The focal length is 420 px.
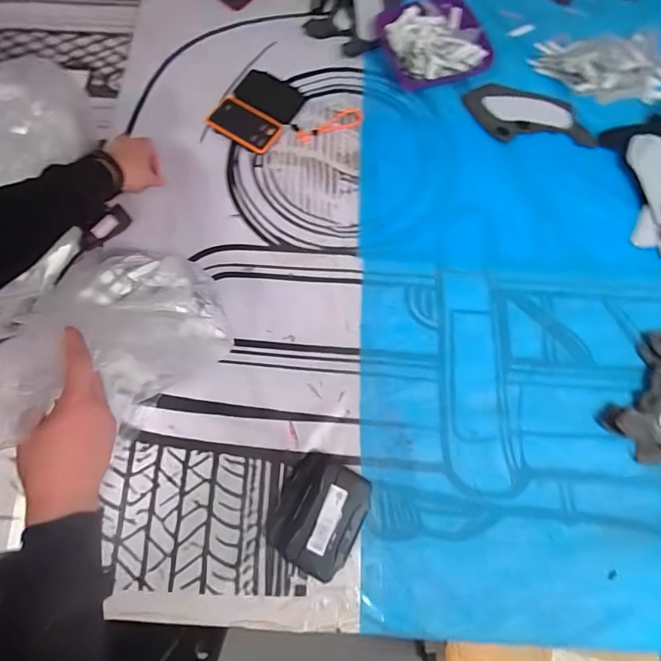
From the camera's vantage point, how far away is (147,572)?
0.538m

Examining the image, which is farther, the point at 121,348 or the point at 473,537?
the point at 473,537

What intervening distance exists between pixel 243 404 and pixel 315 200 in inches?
13.44

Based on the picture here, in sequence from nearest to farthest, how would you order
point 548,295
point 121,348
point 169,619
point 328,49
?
point 121,348 < point 169,619 < point 548,295 < point 328,49

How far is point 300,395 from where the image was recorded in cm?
59.4

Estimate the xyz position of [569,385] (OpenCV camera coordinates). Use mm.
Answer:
(340, 75, 614)

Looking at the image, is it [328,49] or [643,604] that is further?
[328,49]

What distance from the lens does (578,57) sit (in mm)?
755

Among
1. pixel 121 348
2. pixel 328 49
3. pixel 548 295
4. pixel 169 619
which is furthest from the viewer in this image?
pixel 328 49

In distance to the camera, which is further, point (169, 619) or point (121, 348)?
point (169, 619)

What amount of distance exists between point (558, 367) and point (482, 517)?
0.238 meters

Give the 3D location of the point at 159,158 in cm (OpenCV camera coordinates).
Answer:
(-28.2, -28.5, 65.5)

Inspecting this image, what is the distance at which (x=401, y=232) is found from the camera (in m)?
0.665

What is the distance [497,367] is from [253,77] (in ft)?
2.175

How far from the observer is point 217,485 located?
56.3 cm

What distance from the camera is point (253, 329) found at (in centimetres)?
61.4

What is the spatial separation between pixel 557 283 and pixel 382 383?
1.028ft

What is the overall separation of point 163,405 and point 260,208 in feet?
1.133

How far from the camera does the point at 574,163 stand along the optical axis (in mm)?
708

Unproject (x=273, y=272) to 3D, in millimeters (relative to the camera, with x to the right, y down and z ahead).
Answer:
(-90, -92, 642)

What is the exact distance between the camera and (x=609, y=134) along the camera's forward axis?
71.6 cm

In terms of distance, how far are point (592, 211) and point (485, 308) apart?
10.21 inches

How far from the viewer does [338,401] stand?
1.941 ft
